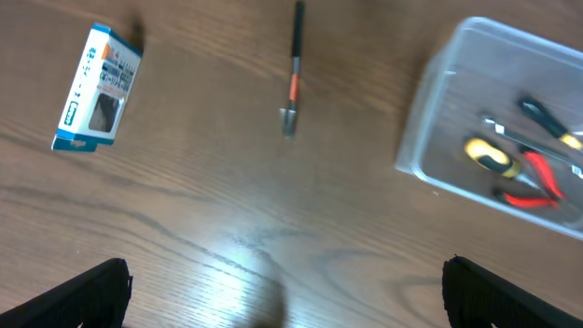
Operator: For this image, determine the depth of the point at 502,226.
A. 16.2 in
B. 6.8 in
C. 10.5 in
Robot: A
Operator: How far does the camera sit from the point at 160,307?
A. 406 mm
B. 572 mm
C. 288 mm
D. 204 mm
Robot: A
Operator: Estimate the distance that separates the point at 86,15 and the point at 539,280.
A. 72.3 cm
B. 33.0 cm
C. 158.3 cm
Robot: A
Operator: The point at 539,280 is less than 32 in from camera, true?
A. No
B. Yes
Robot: B
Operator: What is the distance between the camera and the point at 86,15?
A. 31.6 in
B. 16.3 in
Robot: B
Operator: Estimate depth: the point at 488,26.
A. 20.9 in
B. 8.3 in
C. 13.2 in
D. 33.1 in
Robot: C
